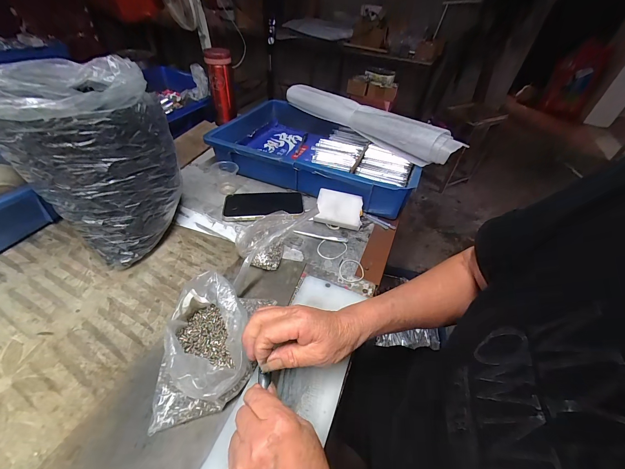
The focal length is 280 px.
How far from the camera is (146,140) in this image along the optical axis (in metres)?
0.351

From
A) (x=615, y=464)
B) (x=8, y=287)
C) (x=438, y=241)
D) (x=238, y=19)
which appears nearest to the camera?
(x=615, y=464)

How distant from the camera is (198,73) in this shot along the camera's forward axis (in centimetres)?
70.1

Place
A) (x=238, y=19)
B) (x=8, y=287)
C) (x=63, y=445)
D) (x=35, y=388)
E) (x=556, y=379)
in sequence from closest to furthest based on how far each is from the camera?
(x=556, y=379), (x=63, y=445), (x=35, y=388), (x=8, y=287), (x=238, y=19)

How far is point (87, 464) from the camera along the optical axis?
0.246 m

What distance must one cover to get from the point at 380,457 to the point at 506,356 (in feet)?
0.684

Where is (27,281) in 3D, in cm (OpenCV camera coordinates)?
(-37.8, 6.2, 36.9)

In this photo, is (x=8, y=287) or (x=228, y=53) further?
(x=228, y=53)

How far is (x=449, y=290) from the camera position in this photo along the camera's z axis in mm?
323

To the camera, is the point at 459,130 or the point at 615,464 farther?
the point at 459,130

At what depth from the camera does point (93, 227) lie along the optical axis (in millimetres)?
362

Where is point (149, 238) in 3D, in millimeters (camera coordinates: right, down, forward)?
(-236, 5, 403)

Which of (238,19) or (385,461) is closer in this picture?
(385,461)

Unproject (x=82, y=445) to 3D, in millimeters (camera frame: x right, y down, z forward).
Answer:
(-211, 194, 256)

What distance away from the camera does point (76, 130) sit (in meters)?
0.298

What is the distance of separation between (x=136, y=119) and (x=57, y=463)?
35.0cm

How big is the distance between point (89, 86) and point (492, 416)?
56.7cm

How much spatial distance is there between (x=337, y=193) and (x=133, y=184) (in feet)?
1.011

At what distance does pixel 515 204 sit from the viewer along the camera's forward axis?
165.7 cm

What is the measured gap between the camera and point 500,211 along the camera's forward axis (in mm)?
1628

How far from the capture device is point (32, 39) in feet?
4.190

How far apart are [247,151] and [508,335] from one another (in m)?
0.481

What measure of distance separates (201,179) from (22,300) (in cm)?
33.1
